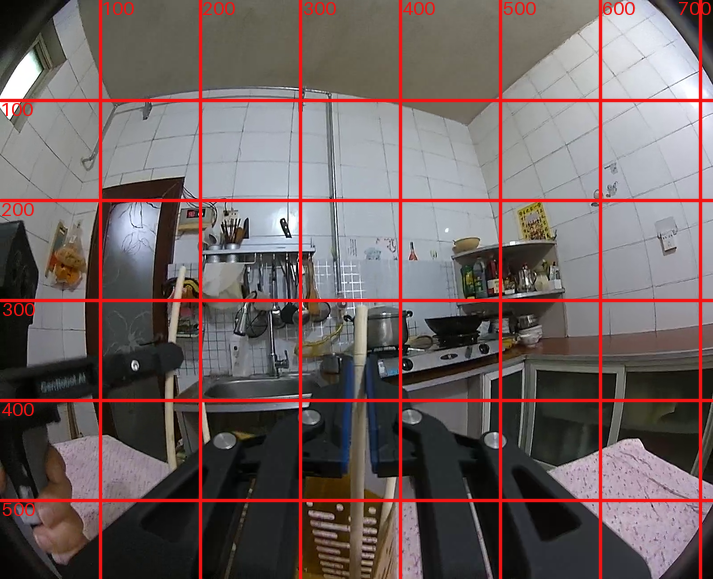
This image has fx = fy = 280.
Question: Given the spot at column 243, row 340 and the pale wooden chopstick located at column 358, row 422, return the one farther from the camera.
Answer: spot at column 243, row 340

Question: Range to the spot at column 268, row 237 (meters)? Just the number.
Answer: 1.42

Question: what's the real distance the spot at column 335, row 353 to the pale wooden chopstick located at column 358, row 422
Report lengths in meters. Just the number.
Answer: 1.32

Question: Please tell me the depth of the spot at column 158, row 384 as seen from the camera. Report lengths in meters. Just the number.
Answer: 1.14

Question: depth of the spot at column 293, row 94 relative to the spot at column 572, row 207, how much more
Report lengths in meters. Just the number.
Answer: 0.31

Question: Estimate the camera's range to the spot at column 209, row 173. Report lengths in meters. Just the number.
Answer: 1.35

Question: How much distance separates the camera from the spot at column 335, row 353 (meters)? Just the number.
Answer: 1.40

